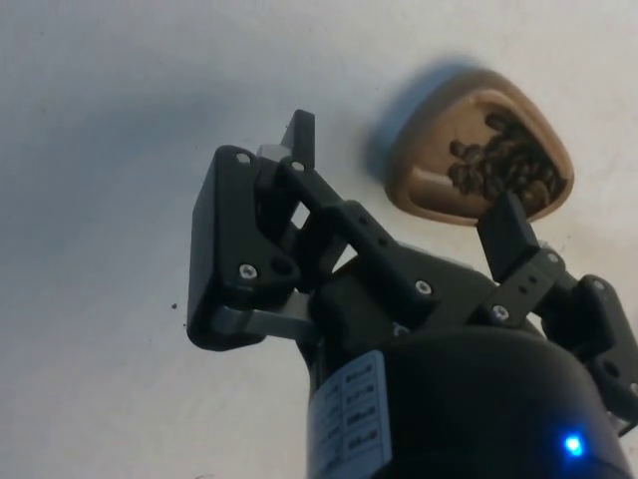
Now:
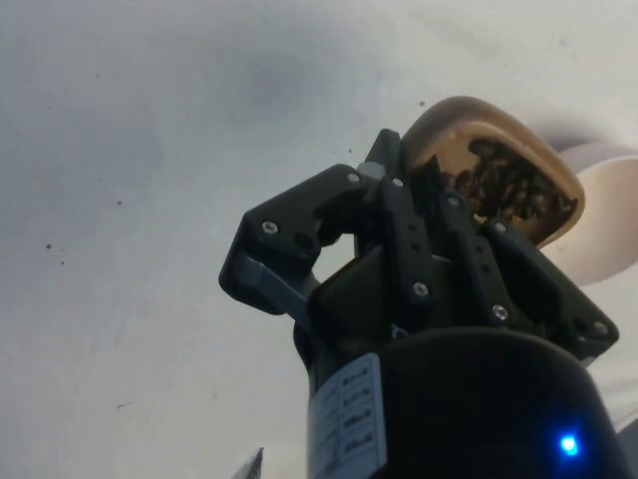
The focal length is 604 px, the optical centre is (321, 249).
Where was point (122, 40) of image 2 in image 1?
[329, 93]
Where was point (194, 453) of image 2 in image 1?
out of view
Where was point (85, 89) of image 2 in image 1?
[269, 143]
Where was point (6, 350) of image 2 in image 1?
[93, 406]
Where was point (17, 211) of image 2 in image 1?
[150, 264]
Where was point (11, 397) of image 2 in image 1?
[84, 453]
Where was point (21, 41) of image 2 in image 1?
[212, 79]
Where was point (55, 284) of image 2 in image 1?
[168, 346]
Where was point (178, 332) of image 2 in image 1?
[287, 410]
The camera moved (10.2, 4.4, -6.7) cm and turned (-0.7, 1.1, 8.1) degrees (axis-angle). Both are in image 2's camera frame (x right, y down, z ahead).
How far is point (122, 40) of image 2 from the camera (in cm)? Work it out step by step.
Match in image 1: (329, 93)
Lens distortion: small
Corrected for the turn = (329, 93) rotated by (0.7, -1.1, -8.1) degrees = (295, 86)
Shift in x = 295 - 122 = 173 px
Pixels from centre = 295 - 321 = -26 px
Depth = (focal length × move right - pixels from centre × move ahead) / shift = (604 × 10.2 - (-26) × (-6.7)) / 173 = (6160.8 - 174.2) / 173 = 5986.6 / 173 = 34.6 cm
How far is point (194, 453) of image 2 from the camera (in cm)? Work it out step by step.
Match in image 1: out of view, so can't triangulate
Estimated depth ≈ 61.3 cm
